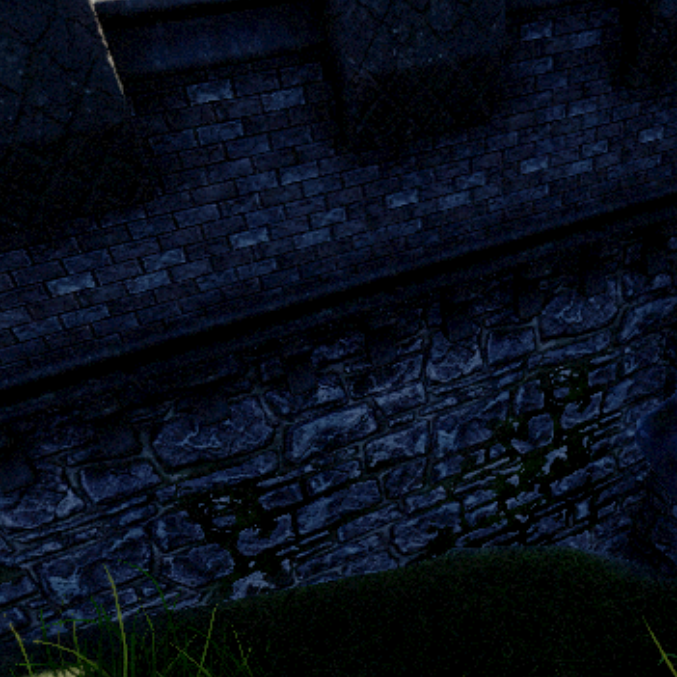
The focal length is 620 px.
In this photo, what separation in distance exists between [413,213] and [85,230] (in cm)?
291

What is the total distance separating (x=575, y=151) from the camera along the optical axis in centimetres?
644

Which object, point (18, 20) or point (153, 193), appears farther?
point (153, 193)

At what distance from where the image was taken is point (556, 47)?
5.89 m

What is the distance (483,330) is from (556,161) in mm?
2231

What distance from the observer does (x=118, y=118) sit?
15.0 feet

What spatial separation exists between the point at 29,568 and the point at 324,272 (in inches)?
185

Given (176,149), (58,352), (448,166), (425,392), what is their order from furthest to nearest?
1. (425,392)
2. (448,166)
3. (58,352)
4. (176,149)

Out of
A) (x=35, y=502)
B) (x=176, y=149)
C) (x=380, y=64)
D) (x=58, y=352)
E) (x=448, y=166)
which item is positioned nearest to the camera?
(x=380, y=64)

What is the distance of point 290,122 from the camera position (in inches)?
214

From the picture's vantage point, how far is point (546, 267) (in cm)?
716

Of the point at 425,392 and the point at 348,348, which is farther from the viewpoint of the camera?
the point at 425,392

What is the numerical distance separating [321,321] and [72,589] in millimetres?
4424

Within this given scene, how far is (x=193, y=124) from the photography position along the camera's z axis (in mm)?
5224

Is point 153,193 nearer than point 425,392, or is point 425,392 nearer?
point 153,193

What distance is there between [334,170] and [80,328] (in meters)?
2.61

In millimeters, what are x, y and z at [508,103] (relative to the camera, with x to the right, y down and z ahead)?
(1651, -2222, 5977)

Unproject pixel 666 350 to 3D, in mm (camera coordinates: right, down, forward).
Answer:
(5101, 185, 9080)

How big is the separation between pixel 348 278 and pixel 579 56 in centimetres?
308

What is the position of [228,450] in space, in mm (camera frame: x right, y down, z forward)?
(-1242, 1329, 7279)

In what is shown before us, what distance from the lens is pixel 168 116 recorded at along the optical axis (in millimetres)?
5147

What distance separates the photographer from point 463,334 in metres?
7.40

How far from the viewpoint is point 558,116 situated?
621 centimetres
